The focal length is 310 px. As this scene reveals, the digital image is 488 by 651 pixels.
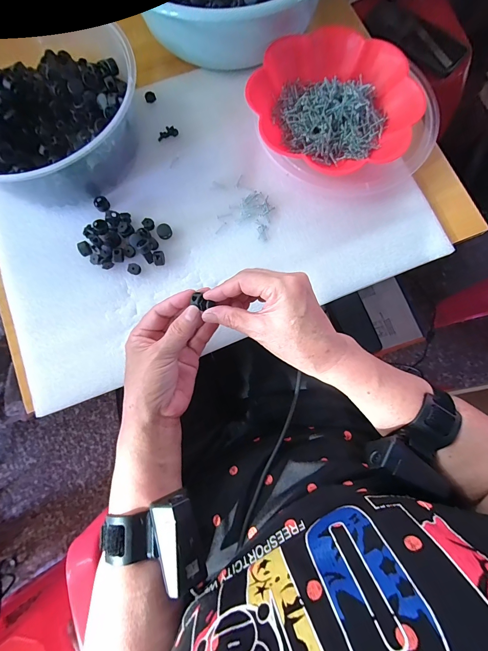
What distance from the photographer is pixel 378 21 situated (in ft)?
1.753

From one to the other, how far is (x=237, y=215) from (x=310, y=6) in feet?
0.958

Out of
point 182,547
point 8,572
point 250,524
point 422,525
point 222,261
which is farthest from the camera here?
point 8,572

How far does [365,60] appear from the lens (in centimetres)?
39.4

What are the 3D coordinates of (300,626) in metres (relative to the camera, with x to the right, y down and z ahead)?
(0.032, 0.171, 0.174)

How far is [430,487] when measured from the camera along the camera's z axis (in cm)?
26.8

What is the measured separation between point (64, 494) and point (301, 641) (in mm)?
858

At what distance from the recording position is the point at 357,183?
0.383 meters

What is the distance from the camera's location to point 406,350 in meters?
0.820

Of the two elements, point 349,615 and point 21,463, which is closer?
point 349,615

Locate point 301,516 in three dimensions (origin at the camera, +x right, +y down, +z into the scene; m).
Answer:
(0.049, 0.161, 0.258)

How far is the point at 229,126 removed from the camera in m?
0.411

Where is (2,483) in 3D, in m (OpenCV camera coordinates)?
(-0.652, 0.428, 0.827)

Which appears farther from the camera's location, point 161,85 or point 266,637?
point 161,85

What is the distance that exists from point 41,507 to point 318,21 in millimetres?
1222

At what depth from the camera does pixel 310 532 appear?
0.225 metres

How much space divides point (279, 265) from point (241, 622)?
1.065 ft

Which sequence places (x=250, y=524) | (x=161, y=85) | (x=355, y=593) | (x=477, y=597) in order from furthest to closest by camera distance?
(x=161, y=85) > (x=250, y=524) > (x=355, y=593) > (x=477, y=597)

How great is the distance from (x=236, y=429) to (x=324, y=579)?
0.220 metres

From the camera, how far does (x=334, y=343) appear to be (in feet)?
0.906

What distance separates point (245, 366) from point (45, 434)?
2.424 ft

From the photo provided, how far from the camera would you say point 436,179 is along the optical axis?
15.87 inches
